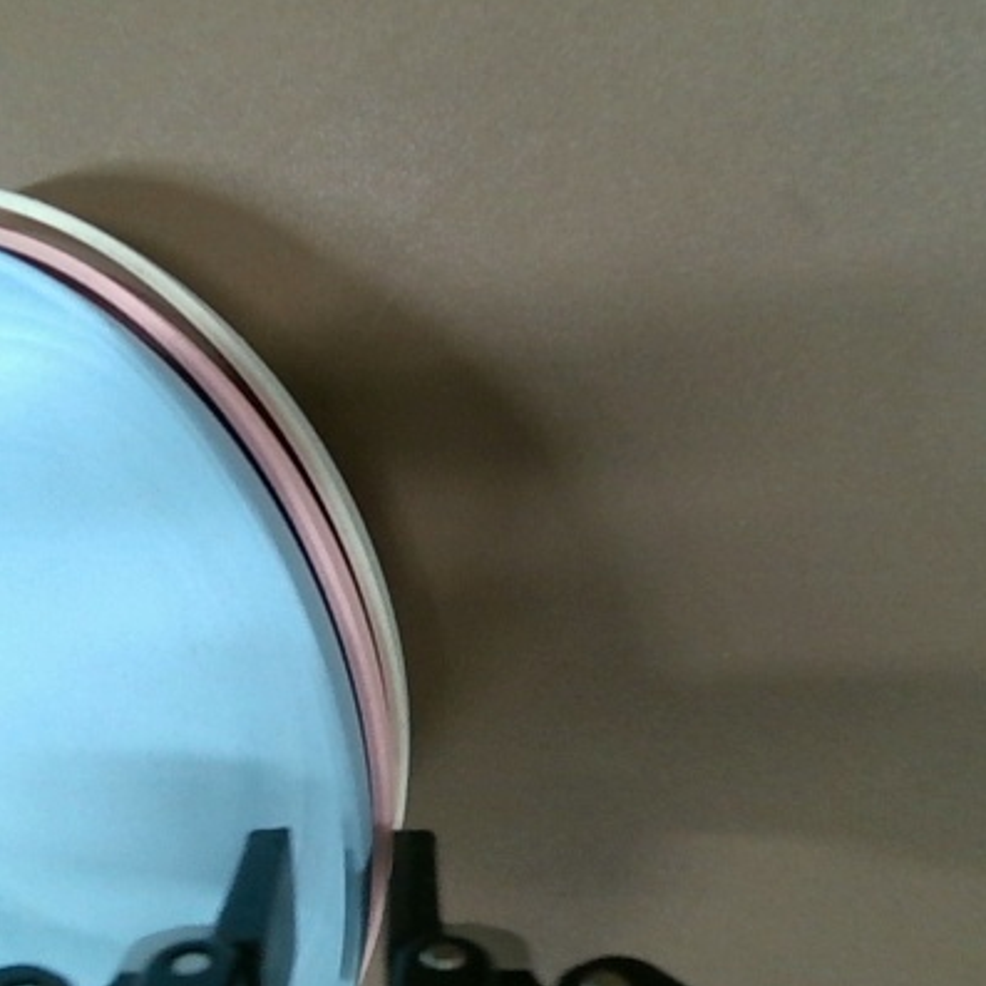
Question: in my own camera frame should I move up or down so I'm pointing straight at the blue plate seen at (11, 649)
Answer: Up

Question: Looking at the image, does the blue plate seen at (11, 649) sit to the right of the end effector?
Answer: No

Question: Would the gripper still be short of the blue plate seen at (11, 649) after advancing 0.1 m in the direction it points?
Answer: No

